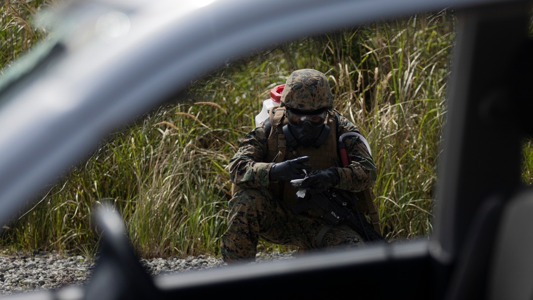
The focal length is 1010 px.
[INFO] depth at the black glove near column 289, row 169: 496 centimetres
[INFO] the spot at column 294, row 118 z-depth: 510 centimetres
[INFO] the spot at column 338, row 238 camera range: 504 centimetres
[INFO] further back: the spot at column 110, row 49 or the spot at column 465, row 98: the spot at column 465, row 98
[INFO] real distance the black glove near column 289, row 169 to the spot at column 338, row 238: 43 centimetres
[INFO] the spot at column 294, row 118 / the spot at column 465, row 98 distance: 213 centimetres
